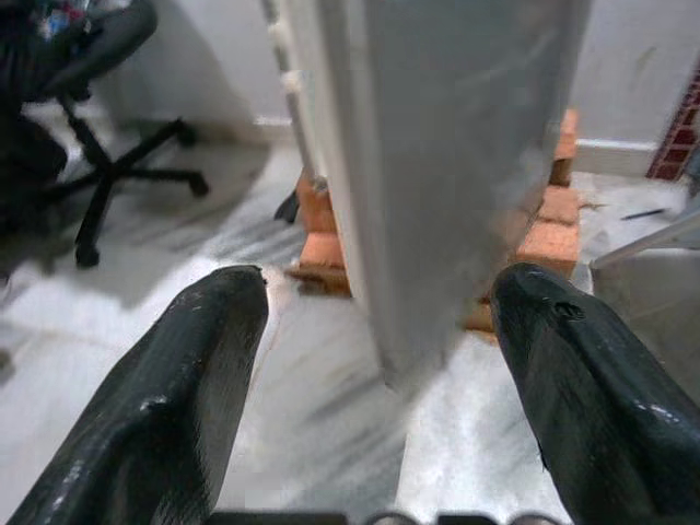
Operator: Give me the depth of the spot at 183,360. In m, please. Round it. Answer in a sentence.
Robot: The estimated depth of the spot at 183,360 from the camera is 0.06 m.
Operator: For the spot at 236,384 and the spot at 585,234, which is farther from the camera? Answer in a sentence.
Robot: Of the spot at 236,384 and the spot at 585,234, the one farther from the camera is the spot at 585,234.
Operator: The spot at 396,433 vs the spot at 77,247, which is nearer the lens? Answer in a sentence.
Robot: Of the spot at 396,433 and the spot at 77,247, the one in front from the camera's view is the spot at 396,433.
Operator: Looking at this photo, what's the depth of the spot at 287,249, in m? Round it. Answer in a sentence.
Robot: The camera sees the spot at 287,249 at a depth of 1.09 m.
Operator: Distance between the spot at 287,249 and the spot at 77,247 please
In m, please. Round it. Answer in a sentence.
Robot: As the crow flies, the spot at 287,249 to the spot at 77,247 is 0.55 m.
